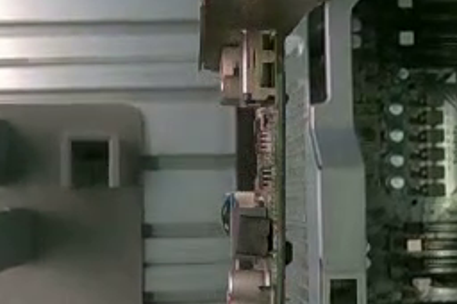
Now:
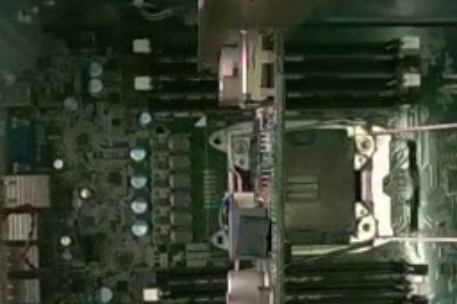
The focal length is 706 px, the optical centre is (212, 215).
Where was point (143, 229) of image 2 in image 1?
[401, 182]
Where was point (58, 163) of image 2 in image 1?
hidden
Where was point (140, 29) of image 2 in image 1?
out of view
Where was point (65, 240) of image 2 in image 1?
hidden
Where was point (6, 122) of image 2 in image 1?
hidden
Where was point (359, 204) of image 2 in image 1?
out of view
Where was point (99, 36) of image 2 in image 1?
out of view
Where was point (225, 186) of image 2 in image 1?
out of view
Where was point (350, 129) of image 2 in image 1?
out of view
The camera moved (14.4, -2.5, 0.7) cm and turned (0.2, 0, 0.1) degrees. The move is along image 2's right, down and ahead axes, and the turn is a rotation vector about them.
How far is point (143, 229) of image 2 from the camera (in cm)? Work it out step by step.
Same point in image 1: (401, 182)
Lens distortion: small
Without the rotation = (401, 182) rotated by (-0.2, 0, -0.1) degrees = (401, 184)
Shift in x = 401 − 143 = 258 px
Pixels from centre = 401 − 212 = 189 px
Depth = (focal length × move right − pixels from centre × move ahead) ÷ shift = (706 × 14.4 − 189 × 0.7) ÷ 258 = (10166.4 − 132.3) ÷ 258 = 10034.1 ÷ 258 = 38.9 cm
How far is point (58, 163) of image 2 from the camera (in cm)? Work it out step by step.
Same point in image 1: hidden, so can't triangulate
Depth ≈ 38.2 cm
